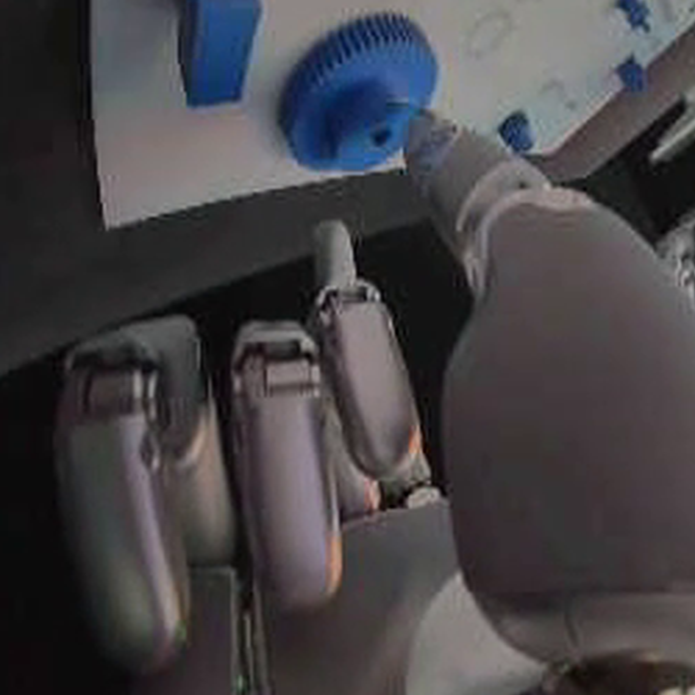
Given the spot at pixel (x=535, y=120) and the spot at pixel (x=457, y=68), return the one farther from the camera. spot at pixel (x=535, y=120)
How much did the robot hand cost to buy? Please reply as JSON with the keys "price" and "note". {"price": null, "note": "The photo doesn't show what the robot hand cost, so I can't tell."}
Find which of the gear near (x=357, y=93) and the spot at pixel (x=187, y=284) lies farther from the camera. spot at pixel (x=187, y=284)
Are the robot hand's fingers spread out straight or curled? Curled
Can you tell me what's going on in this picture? A grey robotic hand with curled fingers is reaching towards a blue toothed wheel on a white surface, with other blue pieces nearby.
